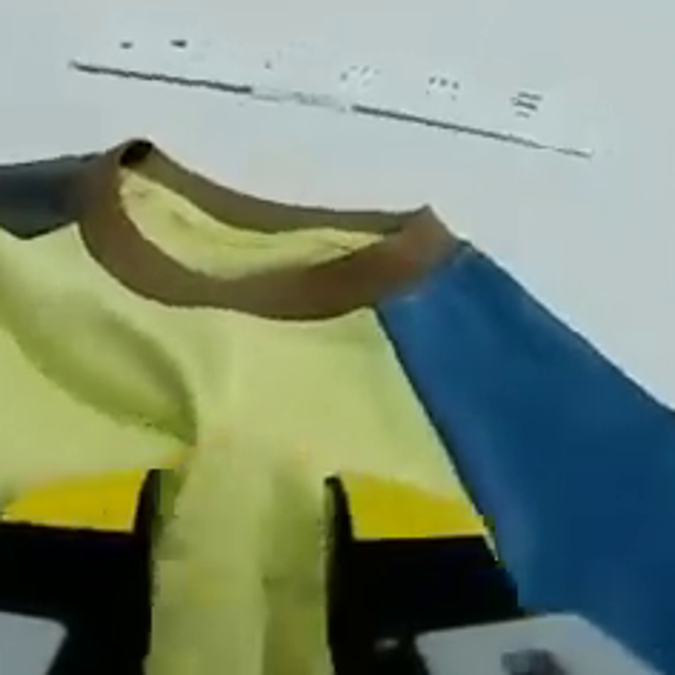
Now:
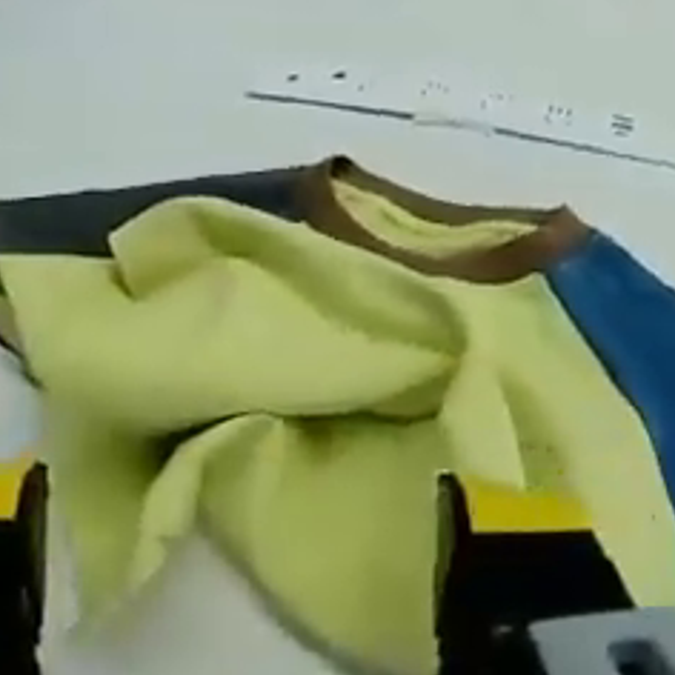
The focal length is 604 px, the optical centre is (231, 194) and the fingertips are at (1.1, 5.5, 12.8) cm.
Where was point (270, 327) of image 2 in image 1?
out of view
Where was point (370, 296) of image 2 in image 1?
[81, 346]
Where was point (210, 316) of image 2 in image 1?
out of view
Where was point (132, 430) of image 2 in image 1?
out of view
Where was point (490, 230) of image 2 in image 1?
[315, 241]
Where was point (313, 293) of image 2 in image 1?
[22, 336]
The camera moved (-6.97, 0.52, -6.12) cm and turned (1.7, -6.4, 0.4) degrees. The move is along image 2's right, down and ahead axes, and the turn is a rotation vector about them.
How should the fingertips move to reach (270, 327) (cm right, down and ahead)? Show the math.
Match in image 1: out of view, so can't triangulate
Depth by eye ≈ 20.5 cm
Right of the camera = (x - centre x) * depth / focal length = (270 - 231) * 20.5 / 604 = 1.3 cm
Down from the camera = (y - centre y) * depth / focal length = (327 - 194) * 20.5 / 604 = 4.5 cm
From the fingertips = (right, down, depth) - fingertips = (1.3, 4.5, 20.5) - (1.1, 5.5, 12.8) = (0.2, -1.0, 7.7) cm
Between the fingers? no
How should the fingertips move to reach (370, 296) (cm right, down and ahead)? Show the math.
Match in image 1: (81, 346)
Lens distortion: small
With the camera's turn undone = (81, 346) rotated by (-1.7, 6.4, -0.4) degrees = (151, 363)
Disparity in x = 151 - 370 = -219 px
Pixels from centre = 151 - 231 = -80 px
Depth = (focal length * move right - pixels from centre * move ahead) / disparity = (604 * (-6.97) - (-80) * (-6.12)) / (-219) = (-4209.88 - 489.6) / (-219) = -4699.48 / (-219) = 21.5 cm
Right of the camera ≈ 5.1 cm
Down from the camera ≈ 3.7 cm
From the fingertips = (right, down, depth) - fingertips = (5.1, 3.7, 21.5) - (1.1, 5.5, 12.8) = (4.0, -1.8, 8.7) cm
Between the fingers? no
